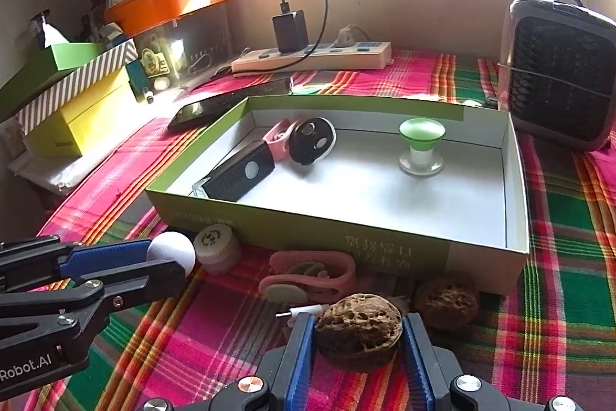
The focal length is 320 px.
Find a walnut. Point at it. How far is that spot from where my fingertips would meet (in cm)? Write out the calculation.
Where the fingertips would meet: at (357, 330), depth: about 12.9 cm
Walnut: at (360, 328), depth: about 10.3 cm
Forward = object depth - fingertip depth = 10.3 - 12.9 = -2.6 cm
Right of the fingertips: about 0.1 cm
Down from the fingertips: about -0.8 cm
Distance = sqrt(forward^2 + right^2 + down^2) = sqrt((-2.6)^2 + 0.1^2 + (-0.8)^2) = 2.7 cm
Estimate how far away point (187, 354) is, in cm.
14.7
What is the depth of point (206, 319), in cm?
16.1
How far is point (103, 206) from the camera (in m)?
0.251
